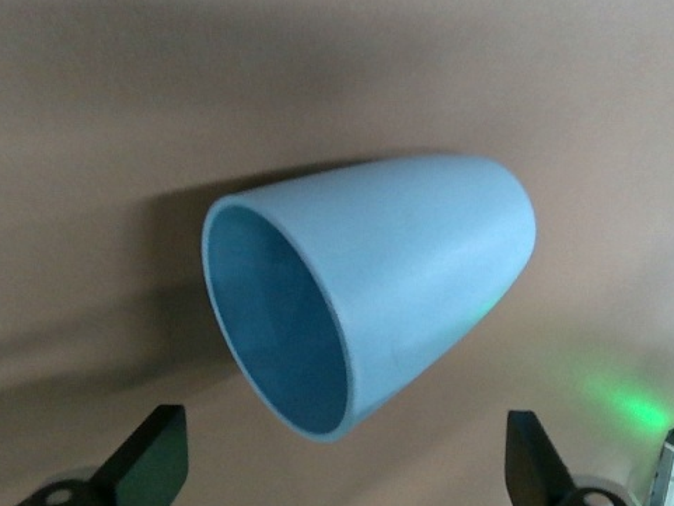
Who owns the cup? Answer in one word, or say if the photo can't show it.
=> Unknown
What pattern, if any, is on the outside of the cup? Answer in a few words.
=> None, it's plain
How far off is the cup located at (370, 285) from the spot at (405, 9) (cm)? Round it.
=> 12cm.
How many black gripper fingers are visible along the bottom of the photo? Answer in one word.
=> Two
